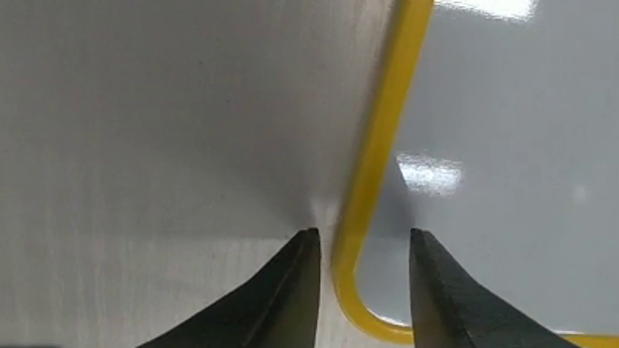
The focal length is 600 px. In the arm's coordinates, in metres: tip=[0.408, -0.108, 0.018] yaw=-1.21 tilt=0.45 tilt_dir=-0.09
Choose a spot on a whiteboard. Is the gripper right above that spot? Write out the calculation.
Whiteboard: at (615, 101)
Going straight down, the gripper lands at: (344, 242)
Gap right in the image ≈ 0.068 m
Gap up in the image ≈ 0.035 m
Image right, in the arm's axes = (cos(yaw), sin(yaw)) = (cos(-1.21), sin(-1.21)) = (0.353, -0.936)
Image up, in the arm's axes = (-sin(yaw), cos(yaw)) = (0.936, 0.353)
Move = gap right × image right + gap up × image up = 0.068 × (0.353, -0.936) + 0.035 × (0.936, 0.353) = (0.057, -0.051) m
Goal = tip + move = (0.408, -0.108) + (0.057, -0.051) = (0.465, -0.159) m
Distance to move = √(0.057² + (-0.051)²) = 0.076 m
Lined up (within 0.02 m)? 0.076 ≥ 0.02, so no
